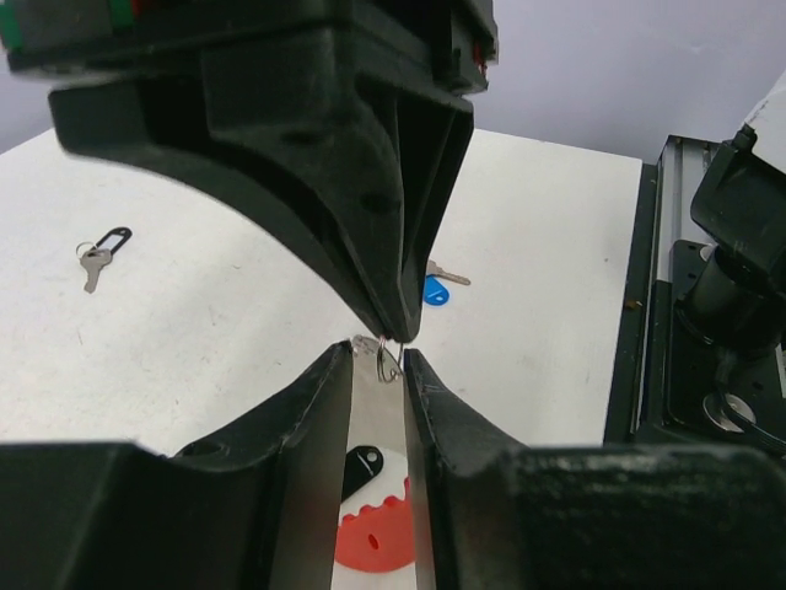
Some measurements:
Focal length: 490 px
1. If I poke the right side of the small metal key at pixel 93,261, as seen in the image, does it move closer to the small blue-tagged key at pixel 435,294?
no
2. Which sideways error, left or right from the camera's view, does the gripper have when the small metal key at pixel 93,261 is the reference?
right
